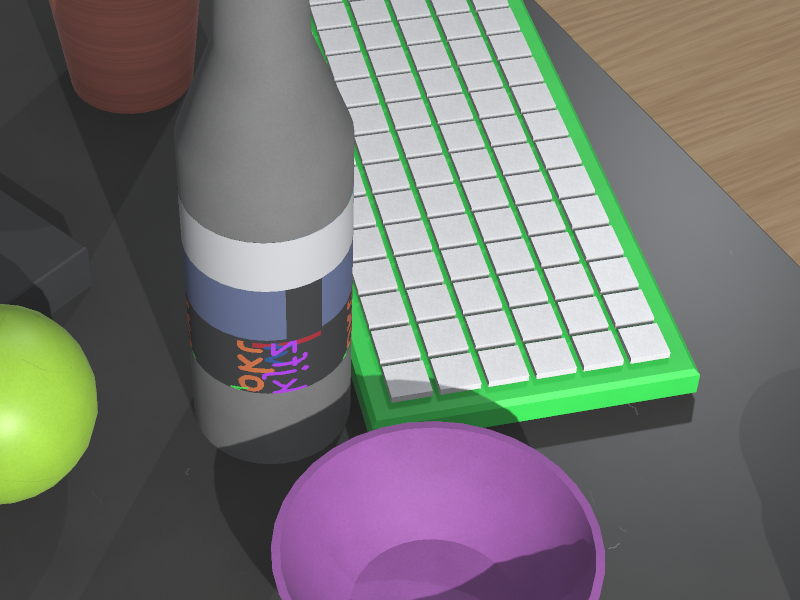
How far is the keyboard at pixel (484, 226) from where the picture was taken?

Maybe 76.0cm.

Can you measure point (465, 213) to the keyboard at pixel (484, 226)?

1.3cm or so.

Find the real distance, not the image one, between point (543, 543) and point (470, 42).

I'd say 28.5cm.

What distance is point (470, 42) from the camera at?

Looks like 84.6cm.

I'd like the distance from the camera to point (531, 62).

Its depth is about 83.7cm.

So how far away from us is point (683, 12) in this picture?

It's about 197.3cm away.

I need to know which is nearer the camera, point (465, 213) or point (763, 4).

Should be point (465, 213).

